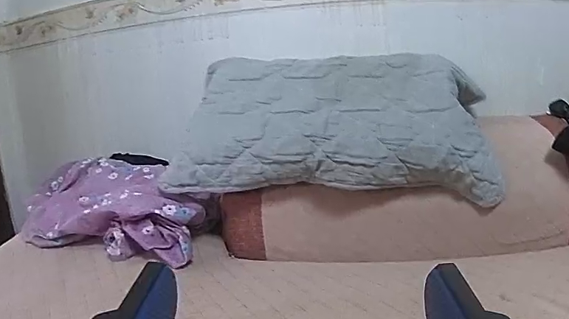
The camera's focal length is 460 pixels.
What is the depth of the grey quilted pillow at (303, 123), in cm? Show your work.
Physical size ≈ 58.7 cm
Edges: (191, 118), (481, 131)
Apparent size = √((481 - 191)² + (131 - 118)²) = 290 px
Depth = focal length × physical size / apparent size = 460 × 58.7 / 290 = 93.1 cm
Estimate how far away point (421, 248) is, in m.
0.844
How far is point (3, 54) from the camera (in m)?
1.253
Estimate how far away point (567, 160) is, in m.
0.825
